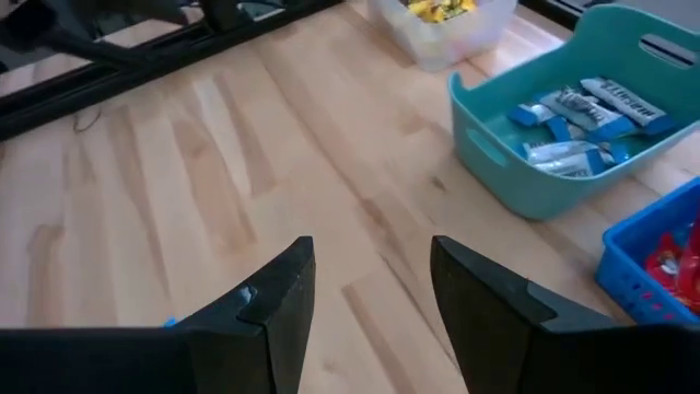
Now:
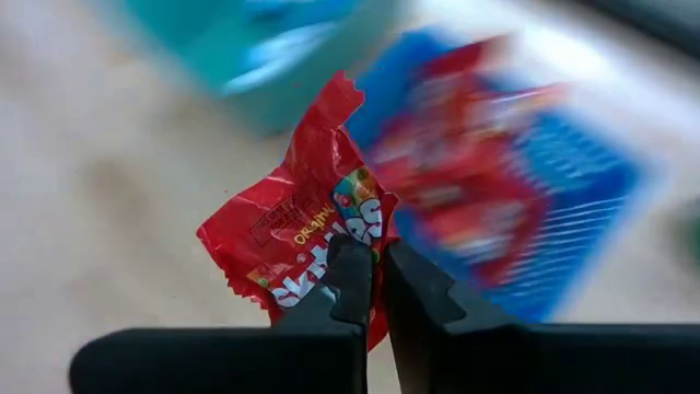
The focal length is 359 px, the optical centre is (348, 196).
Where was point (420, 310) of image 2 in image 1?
on the gripper
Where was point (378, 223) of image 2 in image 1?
moved
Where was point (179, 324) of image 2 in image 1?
[406, 360]
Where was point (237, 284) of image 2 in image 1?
moved
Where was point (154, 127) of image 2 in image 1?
[401, 186]
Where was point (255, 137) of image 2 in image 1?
[491, 217]
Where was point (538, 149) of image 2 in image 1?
out of view
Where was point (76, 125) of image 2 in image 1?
[334, 167]
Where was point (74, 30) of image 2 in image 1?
[343, 100]
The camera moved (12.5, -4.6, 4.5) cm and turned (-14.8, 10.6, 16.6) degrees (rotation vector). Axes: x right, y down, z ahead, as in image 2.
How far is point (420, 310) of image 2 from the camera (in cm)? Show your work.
In image 1: it moves with the camera, so can't triangulate
Estimated depth ≈ 6.7 cm
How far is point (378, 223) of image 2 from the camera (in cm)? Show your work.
In image 1: it moved, so can't triangulate
Estimated depth ≈ 10.6 cm
